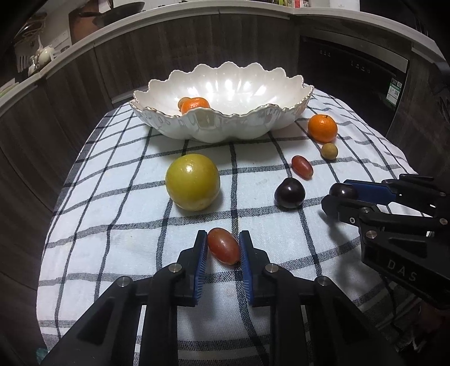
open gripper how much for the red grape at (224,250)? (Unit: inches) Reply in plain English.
To grasp the red grape at (224,250), the gripper must open about 0.8 inches.
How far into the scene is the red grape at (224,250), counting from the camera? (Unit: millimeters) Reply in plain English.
The red grape at (224,250) lies at roughly 111 millimeters from the camera.
